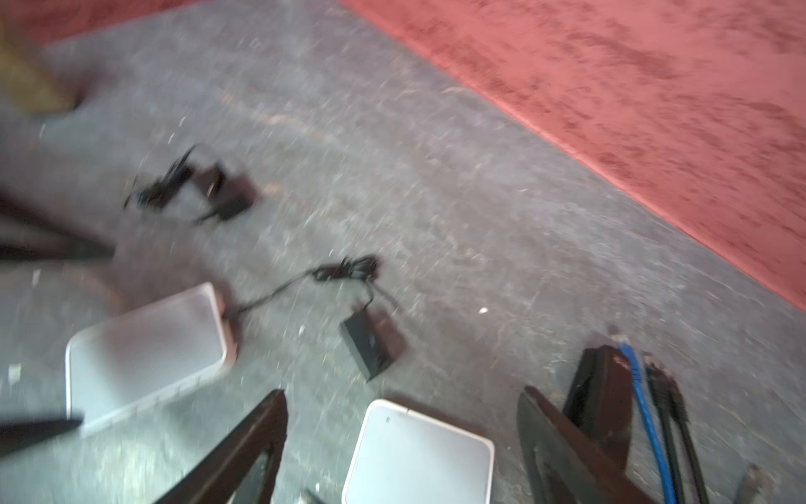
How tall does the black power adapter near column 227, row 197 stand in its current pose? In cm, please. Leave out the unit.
3.0
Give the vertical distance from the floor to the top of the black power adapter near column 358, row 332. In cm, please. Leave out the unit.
3.4
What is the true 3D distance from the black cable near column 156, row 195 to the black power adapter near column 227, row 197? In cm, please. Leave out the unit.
7.9
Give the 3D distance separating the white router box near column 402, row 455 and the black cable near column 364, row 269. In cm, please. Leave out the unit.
14.9
